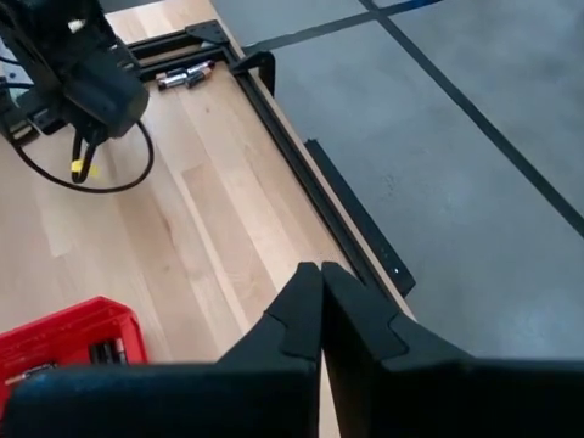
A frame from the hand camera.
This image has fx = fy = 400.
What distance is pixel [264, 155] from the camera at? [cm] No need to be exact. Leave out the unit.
59
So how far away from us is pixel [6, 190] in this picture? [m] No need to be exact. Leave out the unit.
0.52
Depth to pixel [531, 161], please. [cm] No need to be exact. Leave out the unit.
178
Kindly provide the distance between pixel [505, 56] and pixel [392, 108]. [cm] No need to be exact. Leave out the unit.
80
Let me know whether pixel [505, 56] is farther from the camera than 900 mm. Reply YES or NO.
YES.
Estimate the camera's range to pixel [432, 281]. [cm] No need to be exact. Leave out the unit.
146
